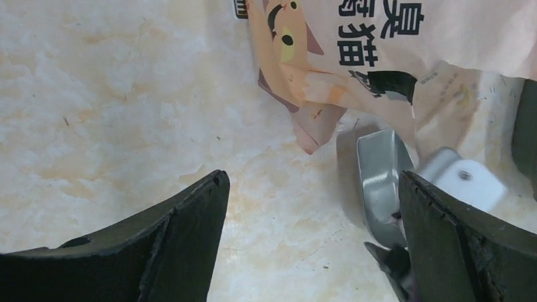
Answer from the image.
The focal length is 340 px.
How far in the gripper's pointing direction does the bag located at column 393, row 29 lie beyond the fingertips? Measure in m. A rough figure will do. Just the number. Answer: 0.09
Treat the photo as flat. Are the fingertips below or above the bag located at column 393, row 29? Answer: below
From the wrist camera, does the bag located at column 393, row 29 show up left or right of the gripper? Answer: right
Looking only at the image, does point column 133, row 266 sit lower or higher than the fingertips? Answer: lower
